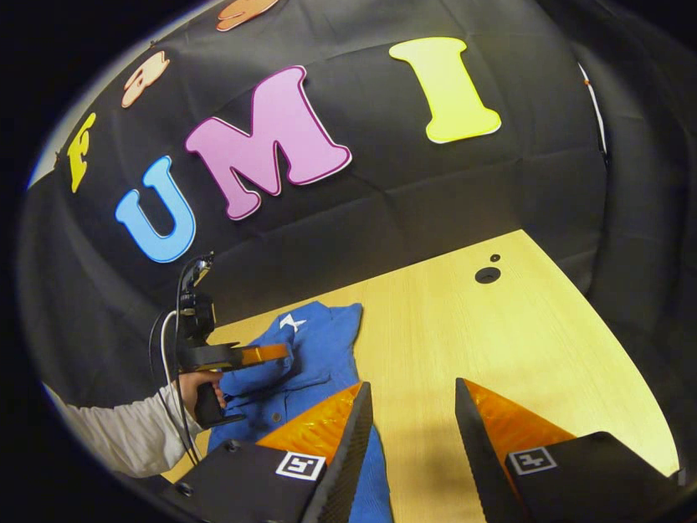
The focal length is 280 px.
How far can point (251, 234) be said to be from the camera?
0.696 meters

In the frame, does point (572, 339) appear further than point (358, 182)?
No

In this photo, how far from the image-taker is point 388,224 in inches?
24.74

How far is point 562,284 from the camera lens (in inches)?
14.90

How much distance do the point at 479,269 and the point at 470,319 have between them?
16.6 cm

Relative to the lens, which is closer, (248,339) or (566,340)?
(566,340)

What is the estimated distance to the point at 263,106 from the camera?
48.8cm

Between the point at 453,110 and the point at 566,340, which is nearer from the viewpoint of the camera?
the point at 566,340

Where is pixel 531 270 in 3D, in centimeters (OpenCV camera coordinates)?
(37.1, 1.7, 45.3)

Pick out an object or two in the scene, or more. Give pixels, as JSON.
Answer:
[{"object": "white sleeve", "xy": [118, 432]}]

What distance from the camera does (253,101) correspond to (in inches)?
18.99

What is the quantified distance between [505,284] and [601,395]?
1.034 feet

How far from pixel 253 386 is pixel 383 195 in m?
0.562

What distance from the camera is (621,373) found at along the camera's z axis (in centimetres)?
18.0

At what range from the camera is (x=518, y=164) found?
472 millimetres

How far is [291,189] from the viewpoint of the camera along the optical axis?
601 millimetres

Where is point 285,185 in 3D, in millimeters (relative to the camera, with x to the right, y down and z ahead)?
(-153, -201, 597)

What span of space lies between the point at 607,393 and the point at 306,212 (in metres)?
0.705
